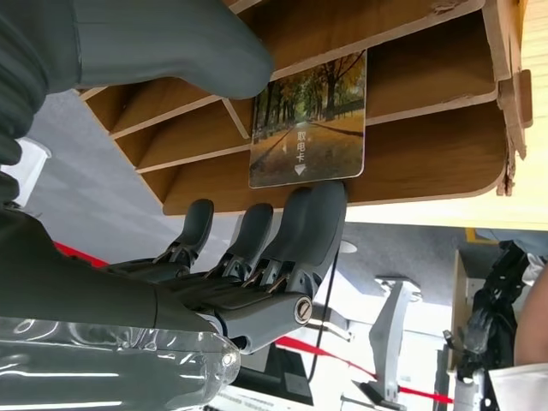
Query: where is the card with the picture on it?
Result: the card is next to the robot's dark fingertips, in front of the wooden shelves.
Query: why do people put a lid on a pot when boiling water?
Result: it traps the heat so the water boils faster.
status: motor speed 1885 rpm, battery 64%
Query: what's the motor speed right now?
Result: 1885 rpm
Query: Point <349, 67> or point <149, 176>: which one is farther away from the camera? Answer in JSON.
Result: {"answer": "point <149, 176>"}
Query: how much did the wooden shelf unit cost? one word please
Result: unknown
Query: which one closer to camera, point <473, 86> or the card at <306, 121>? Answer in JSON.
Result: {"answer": "point <473, 86>"}
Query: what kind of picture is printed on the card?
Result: a tree-lined road in autumn
